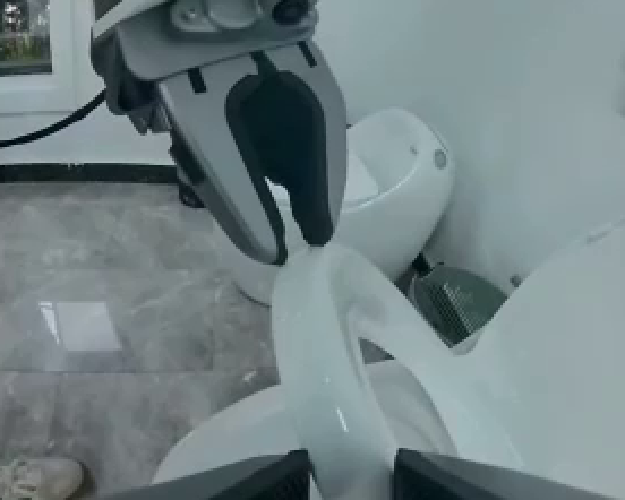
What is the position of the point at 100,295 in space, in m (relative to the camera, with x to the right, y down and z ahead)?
(-0.722, 0.138, 1.083)

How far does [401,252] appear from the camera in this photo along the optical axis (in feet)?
3.40

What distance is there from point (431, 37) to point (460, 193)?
0.73 metres

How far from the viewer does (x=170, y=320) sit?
3.448ft

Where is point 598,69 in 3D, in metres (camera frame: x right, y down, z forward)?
(0.681, -0.472, 0.636)

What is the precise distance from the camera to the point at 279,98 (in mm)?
191

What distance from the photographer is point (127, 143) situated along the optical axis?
154.2cm

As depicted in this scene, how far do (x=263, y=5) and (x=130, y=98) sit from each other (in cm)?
8.8

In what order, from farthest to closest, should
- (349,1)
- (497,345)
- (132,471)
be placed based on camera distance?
(349,1), (132,471), (497,345)

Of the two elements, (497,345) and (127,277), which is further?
(127,277)

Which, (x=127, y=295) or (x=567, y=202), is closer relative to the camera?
(x=567, y=202)

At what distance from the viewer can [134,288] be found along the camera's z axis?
113.0cm

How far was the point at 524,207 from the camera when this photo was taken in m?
0.89

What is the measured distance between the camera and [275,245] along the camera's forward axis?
17.3 cm

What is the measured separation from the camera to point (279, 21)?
166mm

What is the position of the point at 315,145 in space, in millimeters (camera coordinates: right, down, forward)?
(1, -60, 195)

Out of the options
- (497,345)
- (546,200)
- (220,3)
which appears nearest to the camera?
(220,3)

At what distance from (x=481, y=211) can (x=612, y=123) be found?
1.659 ft

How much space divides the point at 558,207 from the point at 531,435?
64.6 centimetres

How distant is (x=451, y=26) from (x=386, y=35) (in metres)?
0.28

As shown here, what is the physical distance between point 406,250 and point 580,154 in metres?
0.56

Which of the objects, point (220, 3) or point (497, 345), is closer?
point (220, 3)

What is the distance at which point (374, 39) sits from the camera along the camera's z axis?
4.492ft
